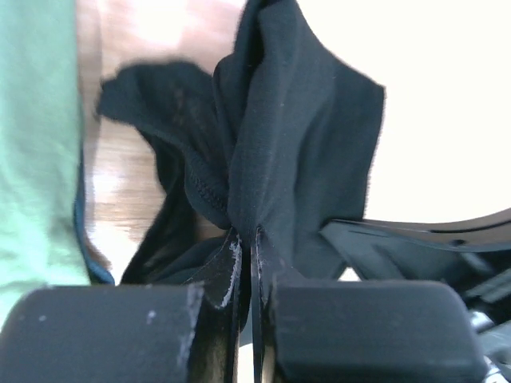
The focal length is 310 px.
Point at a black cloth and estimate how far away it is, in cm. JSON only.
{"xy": [263, 144], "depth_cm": 13.8}
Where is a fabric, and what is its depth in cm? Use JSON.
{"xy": [40, 100], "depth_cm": 15.4}
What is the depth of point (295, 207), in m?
0.205
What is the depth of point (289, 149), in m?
0.187
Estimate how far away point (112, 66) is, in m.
0.190
